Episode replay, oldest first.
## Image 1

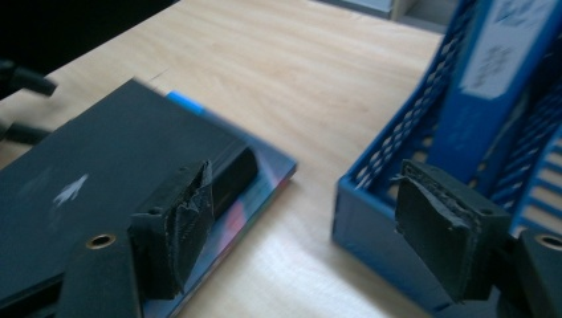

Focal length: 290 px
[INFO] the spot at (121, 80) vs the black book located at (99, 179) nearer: the black book located at (99, 179)
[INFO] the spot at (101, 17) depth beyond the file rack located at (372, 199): 1.162 m
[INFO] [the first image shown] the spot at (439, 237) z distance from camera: 0.075 m
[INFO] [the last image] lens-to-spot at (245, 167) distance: 0.223 m
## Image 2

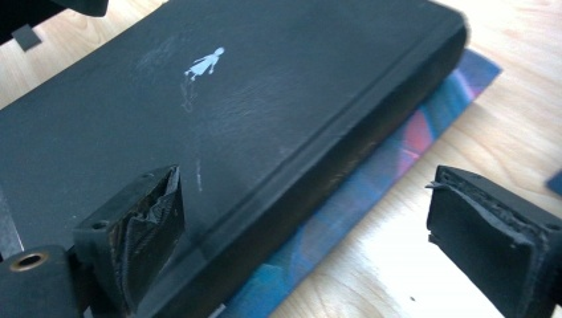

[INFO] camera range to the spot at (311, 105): 0.130 m
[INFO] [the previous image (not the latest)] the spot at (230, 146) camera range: 0.214 m
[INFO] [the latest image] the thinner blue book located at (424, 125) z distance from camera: 0.157 m
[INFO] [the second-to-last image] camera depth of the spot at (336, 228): 0.216 m
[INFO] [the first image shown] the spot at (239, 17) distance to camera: 0.471 m
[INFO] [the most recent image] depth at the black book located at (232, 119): 0.134 m
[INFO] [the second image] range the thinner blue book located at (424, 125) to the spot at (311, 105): 0.071 m
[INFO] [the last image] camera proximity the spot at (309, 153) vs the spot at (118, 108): the spot at (309, 153)
